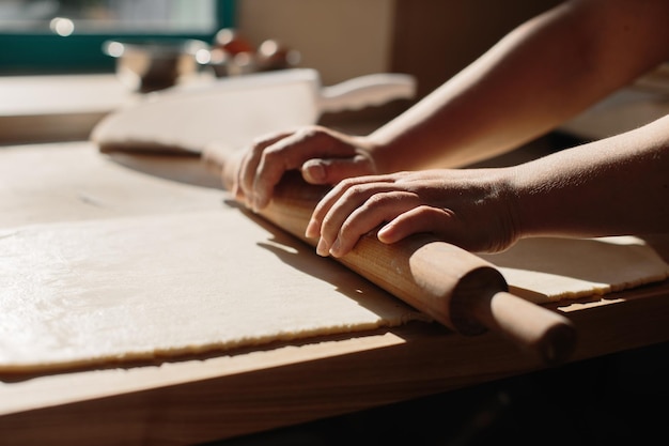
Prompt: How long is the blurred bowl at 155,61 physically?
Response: Roughly 18.1 centimeters

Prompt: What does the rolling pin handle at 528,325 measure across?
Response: Roughly 3.0 centimeters

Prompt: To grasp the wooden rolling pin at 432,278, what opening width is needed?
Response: Roughly 5.2 centimeters

